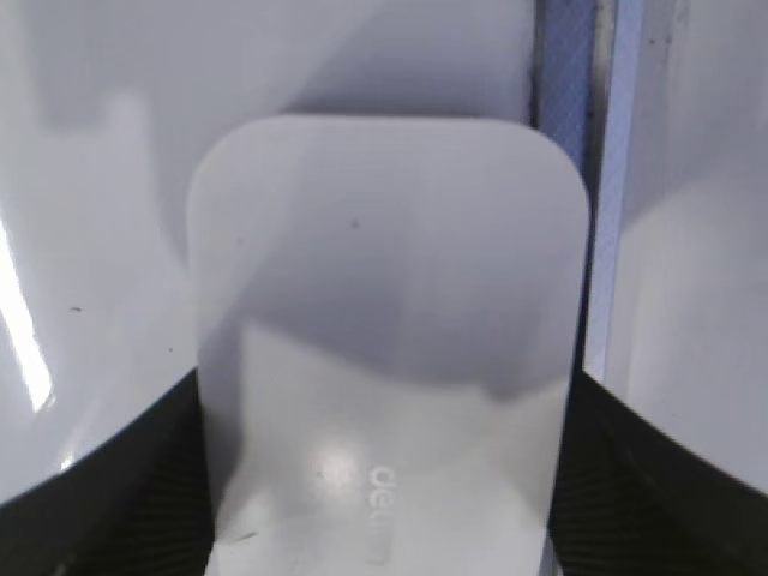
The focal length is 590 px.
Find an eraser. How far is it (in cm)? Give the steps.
Position in the image: (385, 335)
Edges: (201, 345), (574, 345)
Size in the image = 574 - 201 = 373 px
Actual size: about 6.1 cm
Depth = focal length * actual size / size in the image = 590 * 6.1 / 373 = 9.6 cm
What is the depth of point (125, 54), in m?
0.105
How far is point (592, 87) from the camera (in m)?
0.109
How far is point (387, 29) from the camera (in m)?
0.105
